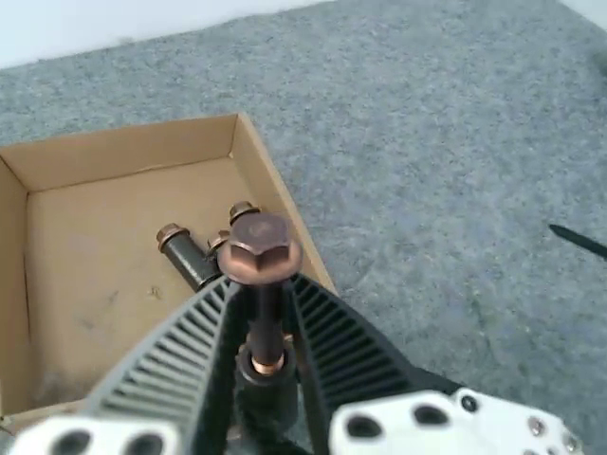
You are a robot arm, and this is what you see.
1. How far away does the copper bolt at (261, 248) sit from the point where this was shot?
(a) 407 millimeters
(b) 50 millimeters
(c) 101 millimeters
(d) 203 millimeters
(c) 101 millimeters
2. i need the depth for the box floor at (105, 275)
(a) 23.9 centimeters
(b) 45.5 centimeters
(a) 23.9 centimeters
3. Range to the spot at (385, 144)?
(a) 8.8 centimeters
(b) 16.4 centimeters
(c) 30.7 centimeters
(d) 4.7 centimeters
(c) 30.7 centimeters
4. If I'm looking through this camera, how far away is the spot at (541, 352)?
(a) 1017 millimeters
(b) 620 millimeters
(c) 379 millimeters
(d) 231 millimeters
(d) 231 millimeters
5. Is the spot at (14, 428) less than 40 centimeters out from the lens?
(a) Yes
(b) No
(a) Yes
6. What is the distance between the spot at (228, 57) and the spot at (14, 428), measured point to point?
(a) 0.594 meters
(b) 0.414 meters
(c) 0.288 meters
(c) 0.288 meters
